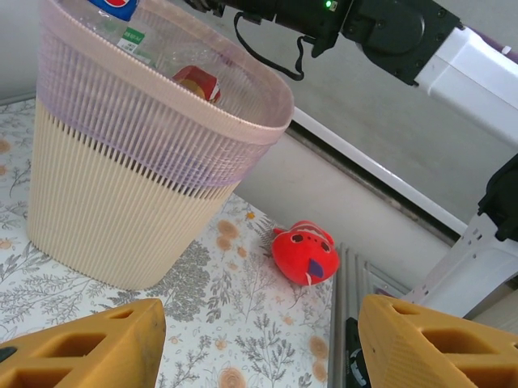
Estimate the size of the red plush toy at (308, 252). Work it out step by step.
Actual span ≈ 12.1 cm
Edge pixels: (274, 262), (335, 245)
Span in the image = √((335 − 274)² + (262 − 245)²) = 63 px
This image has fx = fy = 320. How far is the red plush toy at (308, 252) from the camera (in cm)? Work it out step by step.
Depth = focal length × actual span ÷ span in the image = 320 × 12.1 ÷ 63 = 61.5 cm
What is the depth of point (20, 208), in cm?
42.9
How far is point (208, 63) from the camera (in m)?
0.456
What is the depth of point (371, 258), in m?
0.868
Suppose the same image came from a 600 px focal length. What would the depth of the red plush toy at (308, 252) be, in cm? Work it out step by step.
Depth = focal length × actual span ÷ span in the image = 600 × 12.1 ÷ 63 = 115.2 cm
